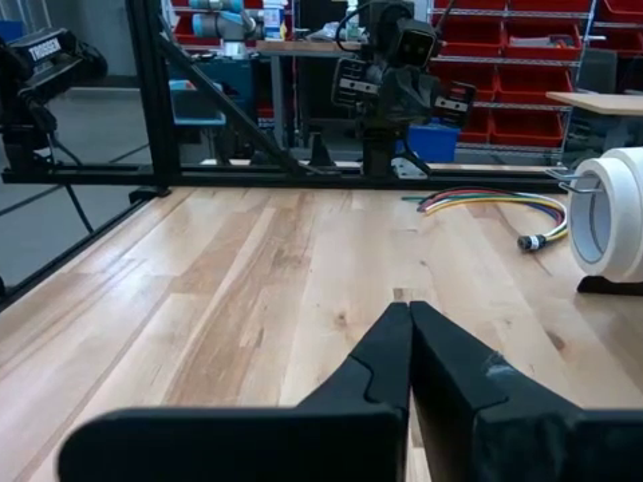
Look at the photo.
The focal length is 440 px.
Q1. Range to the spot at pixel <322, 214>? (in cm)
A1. 63.4 centimetres

